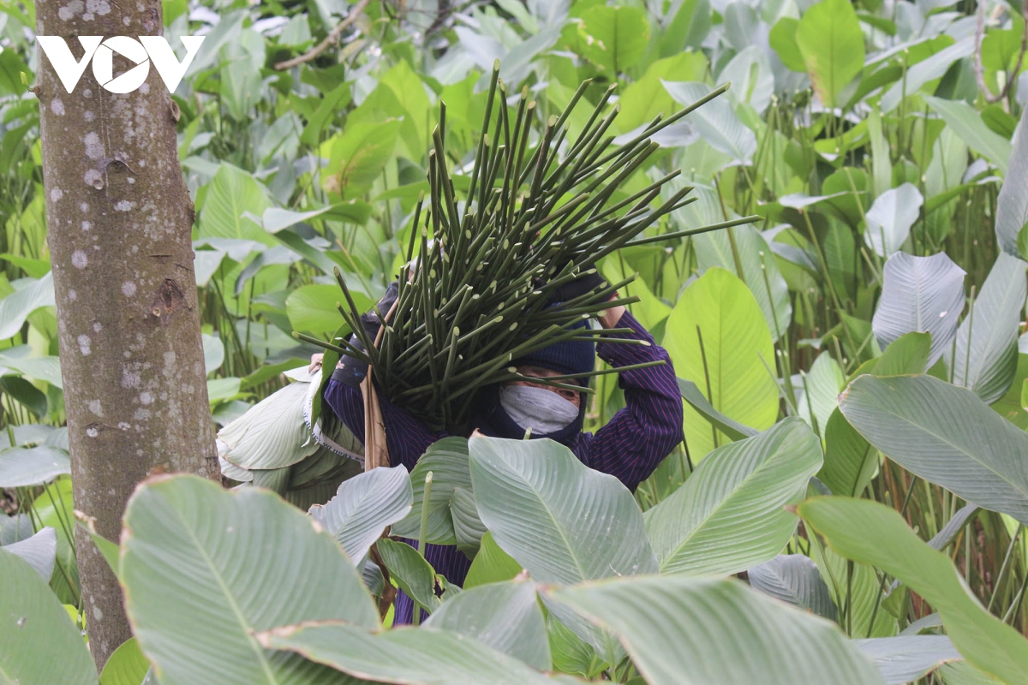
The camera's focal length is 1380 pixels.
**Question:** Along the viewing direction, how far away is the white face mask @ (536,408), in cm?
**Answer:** 228.6 cm

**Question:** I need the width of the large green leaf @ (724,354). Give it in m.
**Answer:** 0.196 m

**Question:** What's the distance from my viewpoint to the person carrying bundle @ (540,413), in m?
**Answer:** 2.290 m

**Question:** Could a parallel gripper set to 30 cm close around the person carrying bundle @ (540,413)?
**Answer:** No

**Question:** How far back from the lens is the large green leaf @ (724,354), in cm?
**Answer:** 272.5 cm

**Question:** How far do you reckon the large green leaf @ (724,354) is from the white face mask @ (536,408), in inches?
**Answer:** 23.0 in

